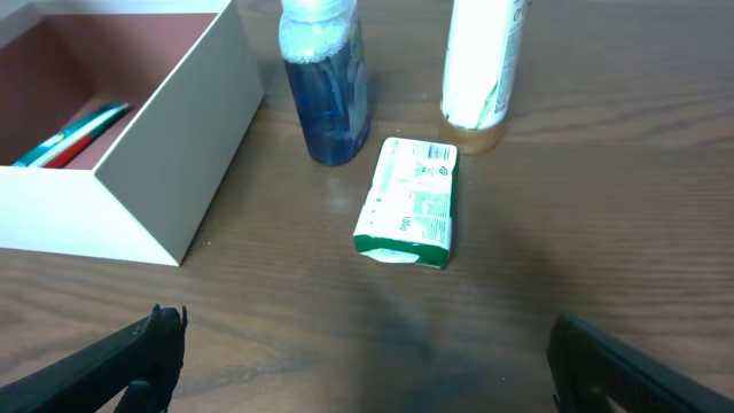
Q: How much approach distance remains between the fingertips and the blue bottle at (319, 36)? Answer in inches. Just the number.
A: 6.5
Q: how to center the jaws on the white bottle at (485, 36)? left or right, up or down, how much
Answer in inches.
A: 2.8 to the right, then 2.8 up
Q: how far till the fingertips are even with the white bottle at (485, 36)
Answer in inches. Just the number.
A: 6.6
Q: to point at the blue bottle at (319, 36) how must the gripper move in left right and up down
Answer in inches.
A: 1.1 to the left, then 2.8 up
